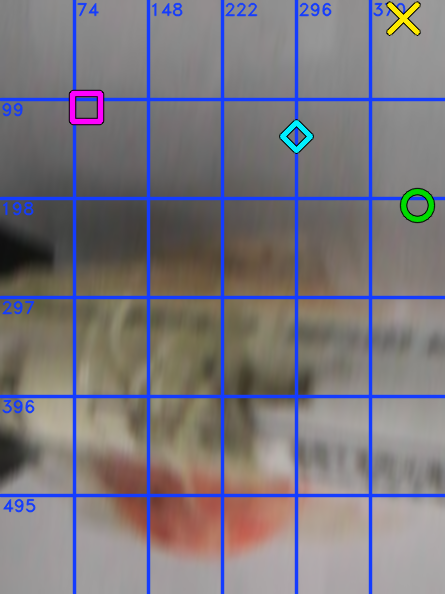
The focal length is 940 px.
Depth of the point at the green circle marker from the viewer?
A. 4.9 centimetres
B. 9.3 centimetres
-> B
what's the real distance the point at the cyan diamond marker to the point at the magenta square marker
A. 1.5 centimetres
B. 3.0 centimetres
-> B
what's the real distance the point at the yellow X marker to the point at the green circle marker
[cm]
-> 1.8 centimetres
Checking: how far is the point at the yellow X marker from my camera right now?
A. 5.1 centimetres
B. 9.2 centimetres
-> B
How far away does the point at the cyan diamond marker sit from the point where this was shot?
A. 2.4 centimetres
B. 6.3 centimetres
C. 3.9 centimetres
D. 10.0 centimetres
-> D
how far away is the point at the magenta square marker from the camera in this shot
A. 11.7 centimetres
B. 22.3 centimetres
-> A
